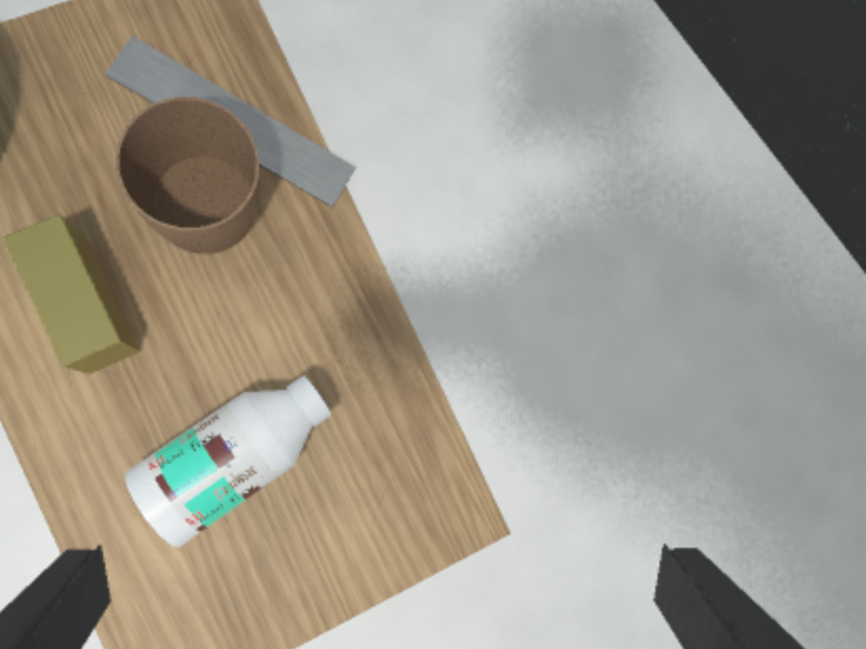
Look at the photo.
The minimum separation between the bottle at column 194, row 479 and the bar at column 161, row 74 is 12.1 centimetres.
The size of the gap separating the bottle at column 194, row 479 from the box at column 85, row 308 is 6.1 centimetres.
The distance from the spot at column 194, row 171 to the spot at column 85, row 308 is 12.2 centimetres.
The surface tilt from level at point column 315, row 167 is 0 deg.
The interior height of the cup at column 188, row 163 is 6.2 centimetres.
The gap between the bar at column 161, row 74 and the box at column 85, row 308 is 10.0 centimetres.
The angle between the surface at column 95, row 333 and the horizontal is 0 deg.
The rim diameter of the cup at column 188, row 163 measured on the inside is 7.4 centimetres.
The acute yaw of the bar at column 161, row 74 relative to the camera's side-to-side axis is 28 deg.
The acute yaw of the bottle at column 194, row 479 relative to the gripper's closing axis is 35 deg.
